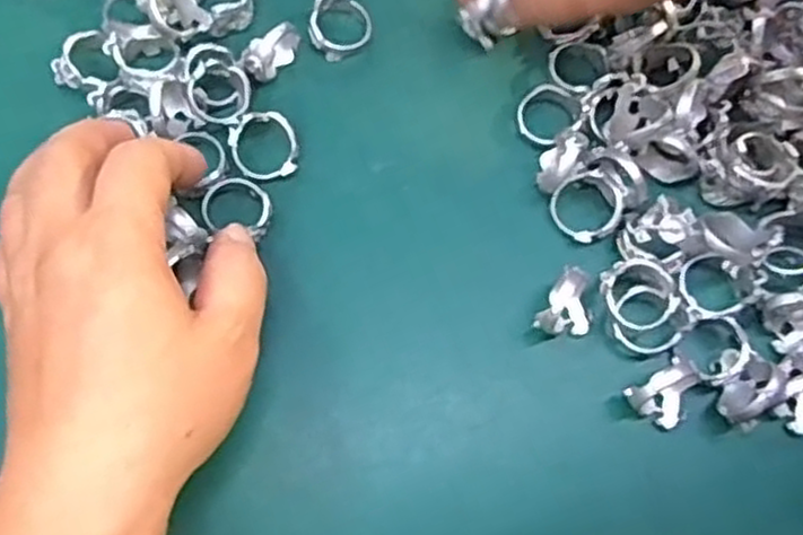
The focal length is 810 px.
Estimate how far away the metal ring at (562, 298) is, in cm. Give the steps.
Edge pixels: (573, 267), (573, 337)
Physical size ≈ 2.5 cm
Size in pixels = 337 - 267 = 70 px
Depth = focal length × physical size / size in pixels = 810 × 2.5 / 70 = 28.9 cm
